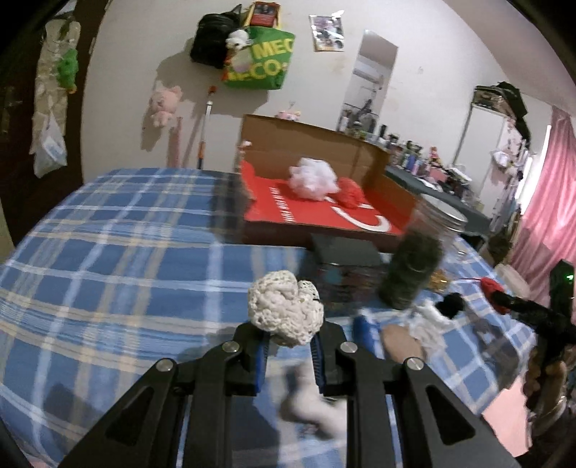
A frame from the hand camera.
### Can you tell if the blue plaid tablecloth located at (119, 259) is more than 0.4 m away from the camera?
No

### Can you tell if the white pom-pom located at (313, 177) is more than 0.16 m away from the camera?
Yes

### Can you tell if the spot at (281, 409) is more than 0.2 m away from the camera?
No

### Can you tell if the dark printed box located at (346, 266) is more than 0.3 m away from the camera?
No

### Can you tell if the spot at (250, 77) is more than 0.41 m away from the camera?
Yes

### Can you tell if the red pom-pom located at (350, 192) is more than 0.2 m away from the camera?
Yes

